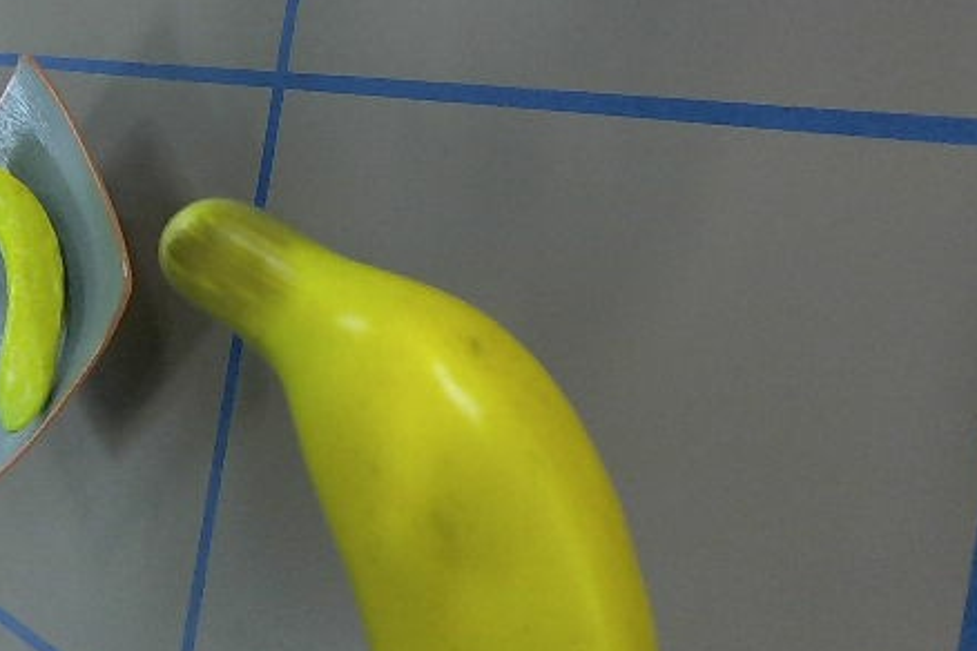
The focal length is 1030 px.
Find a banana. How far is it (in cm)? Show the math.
Position in the image: (458, 473)
Edge pixels: (323, 508), (561, 390)
Apparent size = sqrt((561 - 323)^2 + (508 - 390)^2) = 266 px
Real size ≈ 3.6 cm
Distance = focal length * real size / apparent size = 1030 * 3.6 / 266 = 13.9 cm
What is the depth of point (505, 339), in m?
0.14
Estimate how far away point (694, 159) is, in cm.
43.8
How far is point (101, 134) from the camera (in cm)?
72.0
